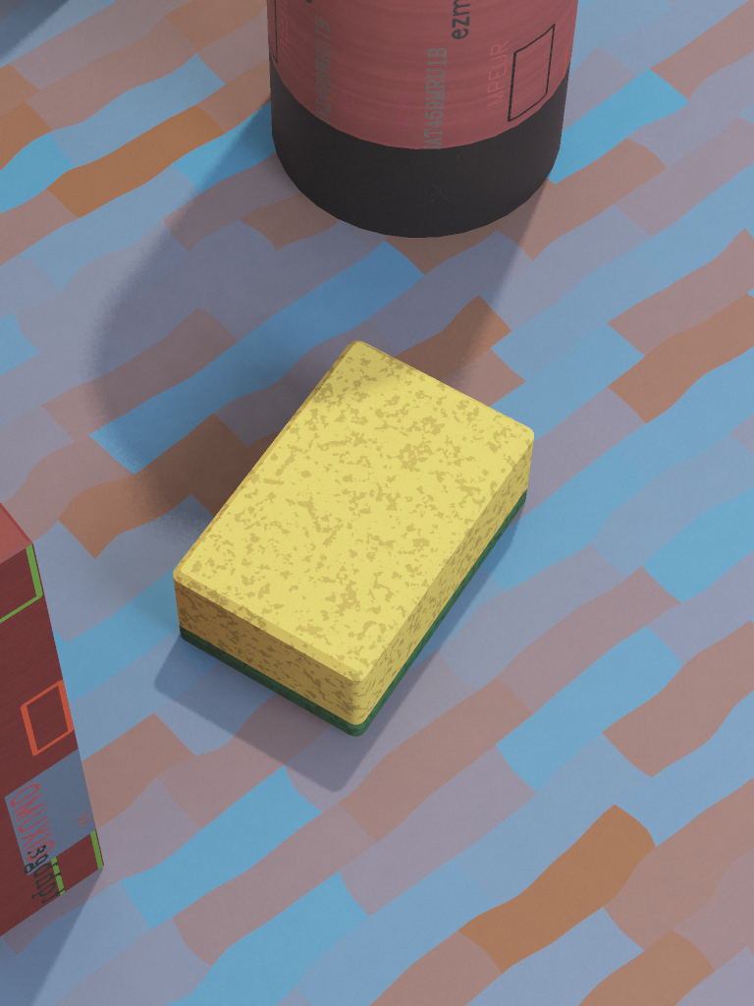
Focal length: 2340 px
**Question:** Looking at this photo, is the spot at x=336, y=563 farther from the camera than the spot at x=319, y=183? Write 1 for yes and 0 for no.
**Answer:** 0

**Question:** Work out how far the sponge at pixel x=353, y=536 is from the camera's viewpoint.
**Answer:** About 59.2 cm from the camera.

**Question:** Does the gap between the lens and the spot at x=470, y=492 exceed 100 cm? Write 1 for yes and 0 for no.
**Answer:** 0

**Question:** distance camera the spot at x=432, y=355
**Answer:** I'd say 66.3 cm.

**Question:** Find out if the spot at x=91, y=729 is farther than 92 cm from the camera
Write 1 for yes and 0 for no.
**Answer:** 0

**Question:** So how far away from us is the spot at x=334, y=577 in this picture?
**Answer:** I'd say 58.5 cm.

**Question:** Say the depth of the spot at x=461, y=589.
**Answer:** Looks like 62.0 cm.

